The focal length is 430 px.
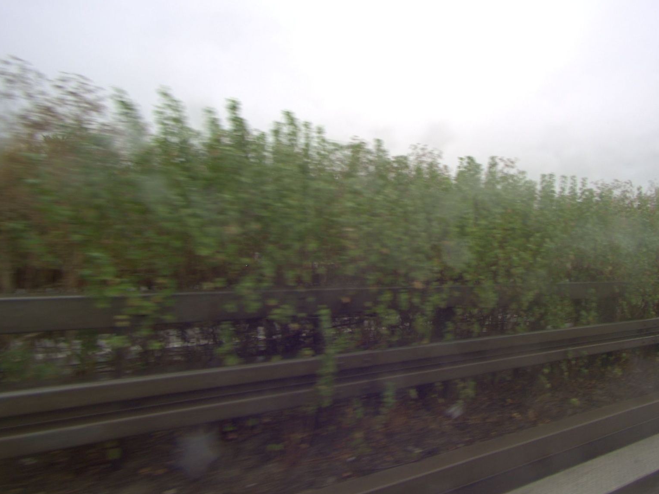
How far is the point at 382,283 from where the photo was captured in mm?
3014

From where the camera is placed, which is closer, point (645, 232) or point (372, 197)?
point (372, 197)

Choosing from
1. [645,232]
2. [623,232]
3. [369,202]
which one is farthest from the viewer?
[645,232]

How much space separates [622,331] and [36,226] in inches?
213

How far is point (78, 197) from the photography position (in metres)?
2.61

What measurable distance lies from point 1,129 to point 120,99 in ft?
3.79

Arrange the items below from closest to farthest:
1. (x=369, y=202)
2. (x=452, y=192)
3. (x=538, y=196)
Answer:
(x=369, y=202) → (x=452, y=192) → (x=538, y=196)

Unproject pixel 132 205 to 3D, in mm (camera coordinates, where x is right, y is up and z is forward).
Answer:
(-1214, 244, 2731)

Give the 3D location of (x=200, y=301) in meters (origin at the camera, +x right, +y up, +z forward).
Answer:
(-0.77, -0.32, 2.61)

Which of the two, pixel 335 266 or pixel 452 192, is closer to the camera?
pixel 335 266

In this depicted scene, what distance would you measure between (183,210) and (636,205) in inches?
243

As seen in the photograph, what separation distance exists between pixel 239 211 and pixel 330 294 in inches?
32.7

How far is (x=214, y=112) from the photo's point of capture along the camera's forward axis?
283cm

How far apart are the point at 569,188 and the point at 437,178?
6.40 feet

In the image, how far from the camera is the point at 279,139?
2.84 m

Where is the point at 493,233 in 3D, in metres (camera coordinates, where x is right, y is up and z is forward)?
(1.42, 0.11, 3.58)

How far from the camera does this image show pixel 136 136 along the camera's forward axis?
292cm

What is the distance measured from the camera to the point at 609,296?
4.64 metres

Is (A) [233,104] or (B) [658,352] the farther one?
(B) [658,352]

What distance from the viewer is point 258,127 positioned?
2.76 meters

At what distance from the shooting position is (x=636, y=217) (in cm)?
466

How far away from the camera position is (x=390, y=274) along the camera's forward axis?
300 cm

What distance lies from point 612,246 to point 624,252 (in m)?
0.20
